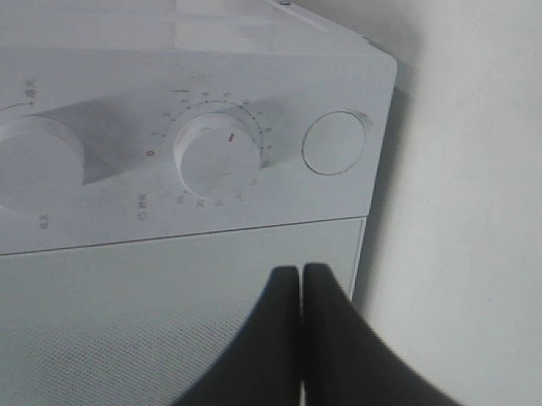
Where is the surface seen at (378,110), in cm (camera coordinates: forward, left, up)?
(25.8, -5.5, 4.7)

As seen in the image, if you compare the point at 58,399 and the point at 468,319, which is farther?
the point at 58,399

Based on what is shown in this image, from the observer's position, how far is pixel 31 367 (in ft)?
0.900

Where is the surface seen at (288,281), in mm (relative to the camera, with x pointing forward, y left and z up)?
(108, -4, -16)

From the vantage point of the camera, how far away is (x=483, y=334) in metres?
0.221

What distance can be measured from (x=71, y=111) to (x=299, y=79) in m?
0.101

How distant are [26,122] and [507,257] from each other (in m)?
0.196

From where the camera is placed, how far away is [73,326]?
271 mm

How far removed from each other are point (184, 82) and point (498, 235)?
148 mm

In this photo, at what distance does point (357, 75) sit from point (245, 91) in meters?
0.057

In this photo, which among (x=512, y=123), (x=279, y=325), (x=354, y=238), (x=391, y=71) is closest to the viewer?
(x=279, y=325)

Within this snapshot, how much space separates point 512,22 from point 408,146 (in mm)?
86

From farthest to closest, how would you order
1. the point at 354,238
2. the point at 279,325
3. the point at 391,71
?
the point at 354,238, the point at 391,71, the point at 279,325

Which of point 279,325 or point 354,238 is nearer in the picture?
point 279,325

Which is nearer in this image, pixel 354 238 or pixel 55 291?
pixel 55 291

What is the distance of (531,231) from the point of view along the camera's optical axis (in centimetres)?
19.5

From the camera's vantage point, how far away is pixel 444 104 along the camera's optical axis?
0.793 ft

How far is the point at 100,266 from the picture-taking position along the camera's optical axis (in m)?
0.258

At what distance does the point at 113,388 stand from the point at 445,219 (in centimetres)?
20.1

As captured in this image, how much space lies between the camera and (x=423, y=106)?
25.8 cm

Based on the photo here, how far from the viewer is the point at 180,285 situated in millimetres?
278

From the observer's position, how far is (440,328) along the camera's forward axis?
249 mm

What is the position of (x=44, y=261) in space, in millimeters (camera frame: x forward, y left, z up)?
(249, 105, -27)
